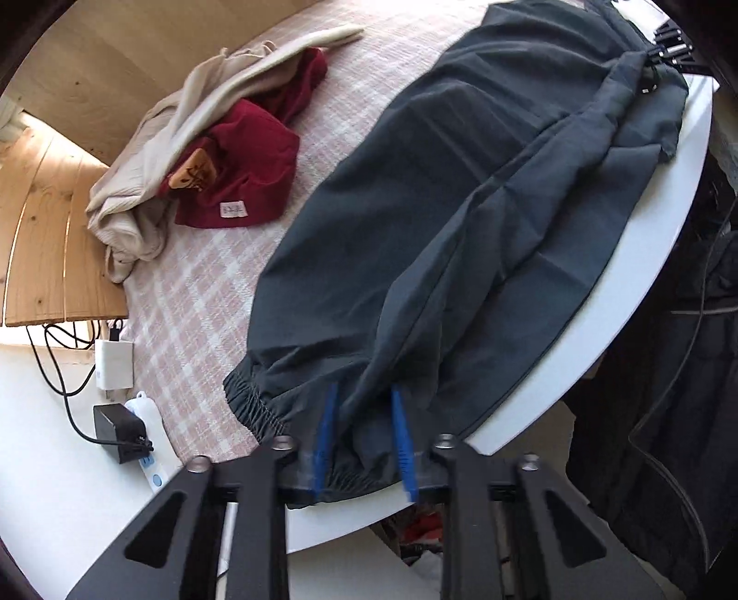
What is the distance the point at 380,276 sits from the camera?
16.1 cm

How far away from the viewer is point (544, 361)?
0.150 metres

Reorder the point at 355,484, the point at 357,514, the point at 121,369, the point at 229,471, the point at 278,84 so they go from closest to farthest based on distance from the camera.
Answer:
the point at 229,471 < the point at 355,484 < the point at 357,514 < the point at 278,84 < the point at 121,369

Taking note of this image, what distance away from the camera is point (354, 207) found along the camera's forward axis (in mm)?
158

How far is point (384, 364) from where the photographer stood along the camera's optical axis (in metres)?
0.128

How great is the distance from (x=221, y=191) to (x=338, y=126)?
0.378ft

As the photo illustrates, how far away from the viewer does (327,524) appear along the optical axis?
0.175 meters

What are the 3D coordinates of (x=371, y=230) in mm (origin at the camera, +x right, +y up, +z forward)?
(6, 48, 161)

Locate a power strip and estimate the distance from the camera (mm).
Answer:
(156, 428), 216 mm

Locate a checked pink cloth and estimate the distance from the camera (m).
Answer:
(194,300), 0.225 m

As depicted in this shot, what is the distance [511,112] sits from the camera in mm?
148

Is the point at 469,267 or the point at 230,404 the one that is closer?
the point at 469,267

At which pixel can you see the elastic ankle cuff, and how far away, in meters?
(254,406), 0.177 meters

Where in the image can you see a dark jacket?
[669,416]

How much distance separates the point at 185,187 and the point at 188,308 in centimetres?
11.2

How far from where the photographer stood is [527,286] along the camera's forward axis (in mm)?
153

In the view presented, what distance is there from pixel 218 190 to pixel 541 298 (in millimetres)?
260

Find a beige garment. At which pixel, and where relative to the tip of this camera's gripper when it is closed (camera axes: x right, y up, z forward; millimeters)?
[152,185], offset (-196, 155, 62)

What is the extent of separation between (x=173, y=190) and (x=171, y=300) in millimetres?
106

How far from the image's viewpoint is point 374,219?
16.0 cm

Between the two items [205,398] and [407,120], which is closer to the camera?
[407,120]

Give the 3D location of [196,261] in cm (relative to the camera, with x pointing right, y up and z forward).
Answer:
(-15.4, 4.8, 22.9)
